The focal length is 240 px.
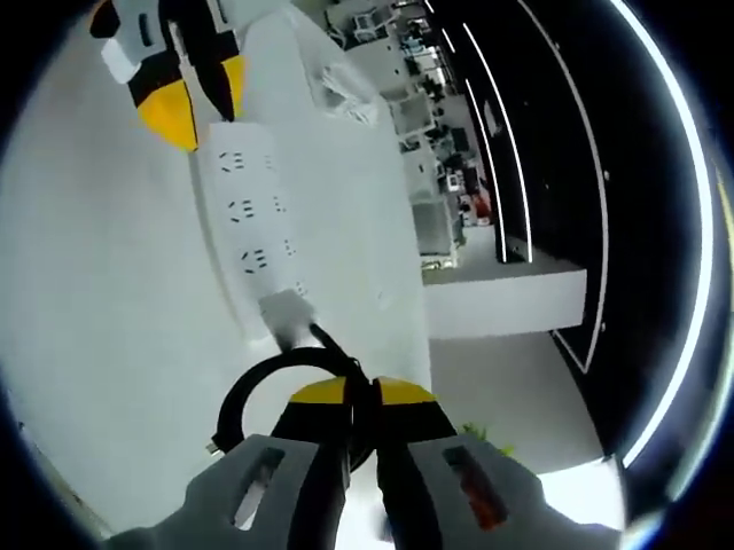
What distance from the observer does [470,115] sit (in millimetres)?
3936

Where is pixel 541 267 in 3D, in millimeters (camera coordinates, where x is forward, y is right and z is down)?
(2402, 2163, -92)

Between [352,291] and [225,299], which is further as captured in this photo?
[352,291]

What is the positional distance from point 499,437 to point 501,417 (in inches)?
10.55

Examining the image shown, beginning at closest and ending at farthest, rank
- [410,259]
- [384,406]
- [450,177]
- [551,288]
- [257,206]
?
[384,406] < [257,206] < [410,259] < [551,288] < [450,177]

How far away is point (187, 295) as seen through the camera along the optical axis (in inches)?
6.25

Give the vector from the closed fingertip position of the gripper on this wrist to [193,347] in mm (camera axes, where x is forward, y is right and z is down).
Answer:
(29, -152, 4)

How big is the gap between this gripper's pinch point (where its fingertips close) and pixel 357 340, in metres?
0.316

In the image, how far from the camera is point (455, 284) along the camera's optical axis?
2592 mm

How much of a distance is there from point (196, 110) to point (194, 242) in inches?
5.27

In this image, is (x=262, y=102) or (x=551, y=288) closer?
(x=262, y=102)

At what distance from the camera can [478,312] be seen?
258.5cm

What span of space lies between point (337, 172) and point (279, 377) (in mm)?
349

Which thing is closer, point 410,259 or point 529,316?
point 410,259

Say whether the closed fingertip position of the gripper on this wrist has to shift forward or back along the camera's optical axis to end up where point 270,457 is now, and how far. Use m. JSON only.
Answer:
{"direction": "back", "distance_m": 0.076}

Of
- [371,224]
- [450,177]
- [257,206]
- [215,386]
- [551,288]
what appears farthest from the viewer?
[450,177]

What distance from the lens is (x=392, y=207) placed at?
0.744 m

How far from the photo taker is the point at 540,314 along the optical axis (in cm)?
232.8

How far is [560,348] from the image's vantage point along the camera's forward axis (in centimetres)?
242.8

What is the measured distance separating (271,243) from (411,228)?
0.795 metres

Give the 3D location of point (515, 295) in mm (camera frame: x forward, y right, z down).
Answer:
(2391, 1719, 228)

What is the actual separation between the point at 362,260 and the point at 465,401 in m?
2.636

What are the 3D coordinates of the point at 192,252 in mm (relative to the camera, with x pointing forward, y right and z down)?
(165, -144, -19)

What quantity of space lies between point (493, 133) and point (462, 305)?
358.6cm

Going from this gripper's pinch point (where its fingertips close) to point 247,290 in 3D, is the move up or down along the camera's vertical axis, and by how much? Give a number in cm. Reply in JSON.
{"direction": "up", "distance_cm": 4.0}

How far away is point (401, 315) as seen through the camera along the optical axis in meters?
0.717

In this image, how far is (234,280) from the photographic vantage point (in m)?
0.209
